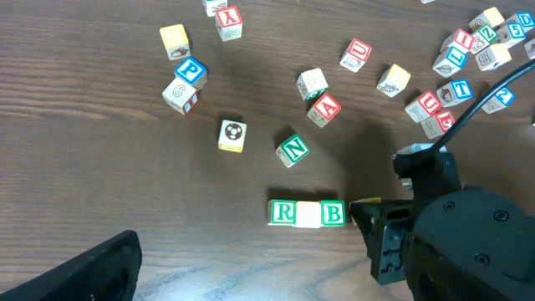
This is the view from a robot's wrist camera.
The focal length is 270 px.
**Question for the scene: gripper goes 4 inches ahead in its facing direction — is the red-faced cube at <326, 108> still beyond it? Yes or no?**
yes

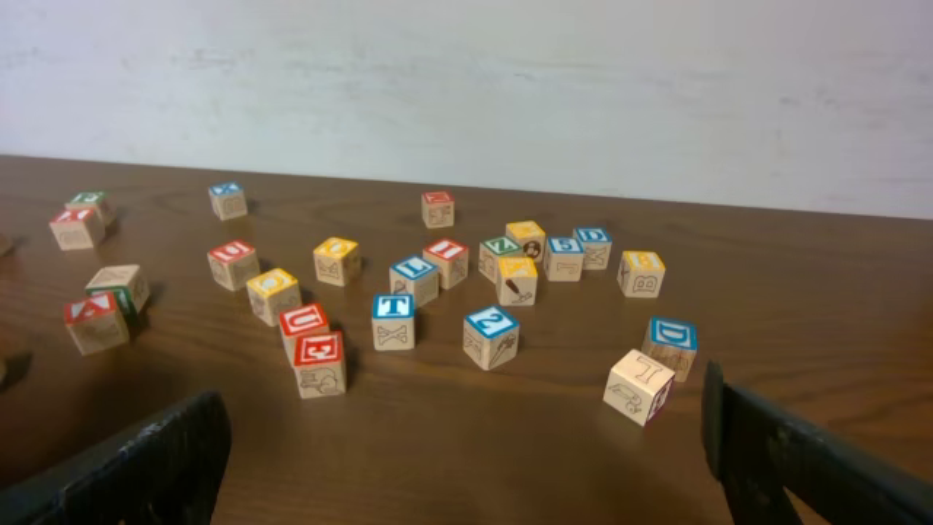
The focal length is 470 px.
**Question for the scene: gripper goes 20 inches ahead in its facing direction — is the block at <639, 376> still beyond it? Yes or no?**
no

